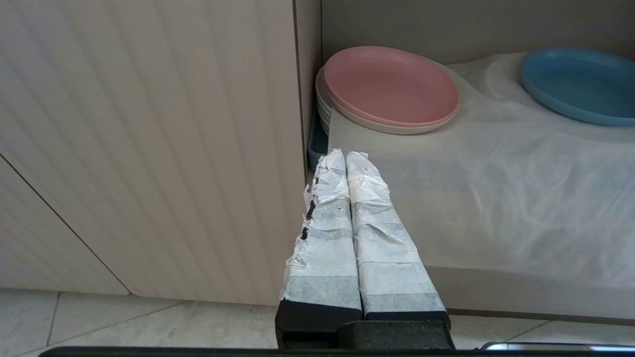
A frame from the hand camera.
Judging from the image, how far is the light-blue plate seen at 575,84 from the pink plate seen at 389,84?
305 mm
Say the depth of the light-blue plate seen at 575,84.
522 mm
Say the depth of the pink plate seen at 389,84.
515 mm
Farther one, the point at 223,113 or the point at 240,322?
The point at 240,322
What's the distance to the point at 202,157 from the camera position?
411 mm
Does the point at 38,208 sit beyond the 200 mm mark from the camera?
Yes
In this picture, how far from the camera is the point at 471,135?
443 mm
